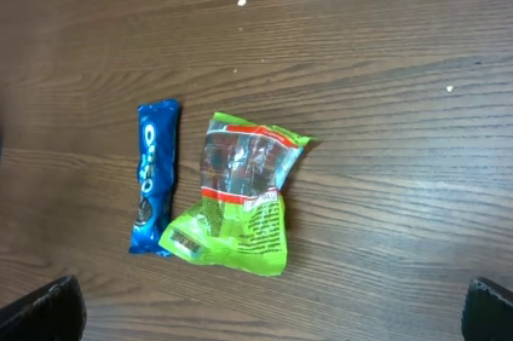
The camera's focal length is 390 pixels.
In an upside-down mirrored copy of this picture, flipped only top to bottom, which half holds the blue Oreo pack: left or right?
left
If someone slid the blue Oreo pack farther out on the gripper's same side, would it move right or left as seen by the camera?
left
